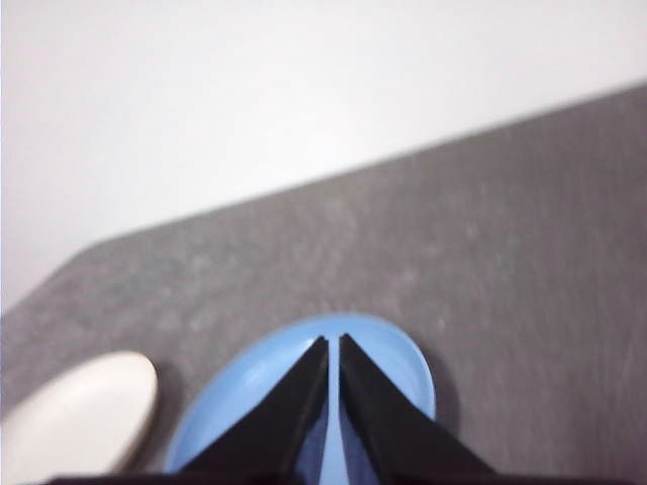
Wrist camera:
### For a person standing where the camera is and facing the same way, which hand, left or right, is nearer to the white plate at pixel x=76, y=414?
left

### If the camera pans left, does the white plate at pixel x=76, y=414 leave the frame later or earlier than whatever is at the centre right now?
later

